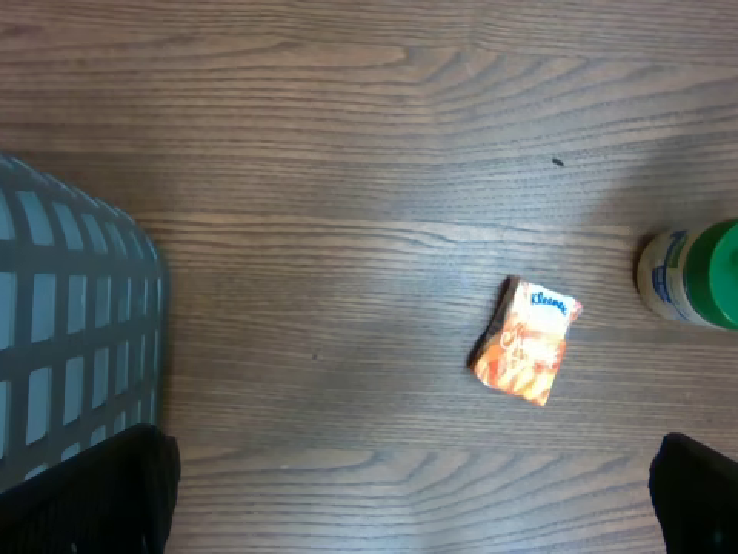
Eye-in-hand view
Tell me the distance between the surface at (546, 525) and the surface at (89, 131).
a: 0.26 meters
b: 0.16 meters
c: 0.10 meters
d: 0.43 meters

d: 0.43 meters

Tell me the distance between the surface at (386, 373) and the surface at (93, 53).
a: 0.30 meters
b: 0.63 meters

a: 0.30 meters

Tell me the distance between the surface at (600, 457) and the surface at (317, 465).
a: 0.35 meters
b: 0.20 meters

b: 0.20 meters

